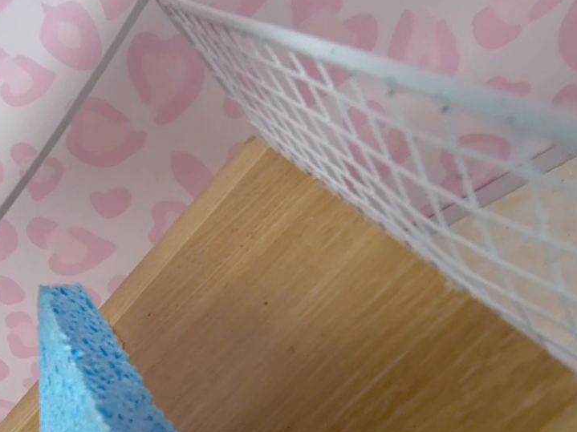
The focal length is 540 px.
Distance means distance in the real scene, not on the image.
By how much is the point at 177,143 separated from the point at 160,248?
22.1 cm

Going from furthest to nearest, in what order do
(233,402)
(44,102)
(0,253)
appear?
(0,253) > (44,102) > (233,402)

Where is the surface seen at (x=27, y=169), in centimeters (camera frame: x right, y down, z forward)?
(-22.2, -3.7, 43.9)

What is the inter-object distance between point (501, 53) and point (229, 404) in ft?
1.231

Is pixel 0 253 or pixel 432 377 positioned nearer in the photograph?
pixel 432 377

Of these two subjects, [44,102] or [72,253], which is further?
[72,253]

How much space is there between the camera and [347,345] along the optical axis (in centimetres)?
15.5

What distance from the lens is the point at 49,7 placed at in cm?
37.9

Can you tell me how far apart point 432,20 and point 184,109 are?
18.6 centimetres

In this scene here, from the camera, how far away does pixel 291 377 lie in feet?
0.520

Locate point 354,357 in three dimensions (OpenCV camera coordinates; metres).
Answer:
(0.017, 0.037, 0.151)

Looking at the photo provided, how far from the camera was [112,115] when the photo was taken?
0.429 metres

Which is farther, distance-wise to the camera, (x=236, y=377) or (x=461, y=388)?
(x=236, y=377)

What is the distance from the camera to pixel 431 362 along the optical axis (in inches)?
5.45

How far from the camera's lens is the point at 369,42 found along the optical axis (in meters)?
0.434

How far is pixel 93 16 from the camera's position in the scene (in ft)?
1.275

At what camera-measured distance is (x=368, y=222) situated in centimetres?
18.0

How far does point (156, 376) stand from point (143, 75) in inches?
10.90

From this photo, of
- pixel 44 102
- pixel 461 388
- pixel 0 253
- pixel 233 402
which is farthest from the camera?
pixel 0 253

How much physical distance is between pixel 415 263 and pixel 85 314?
93mm

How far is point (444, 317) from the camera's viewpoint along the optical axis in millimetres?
144

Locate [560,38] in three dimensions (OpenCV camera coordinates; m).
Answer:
(0.189, -0.113, 0.461)

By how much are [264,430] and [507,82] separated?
392 millimetres
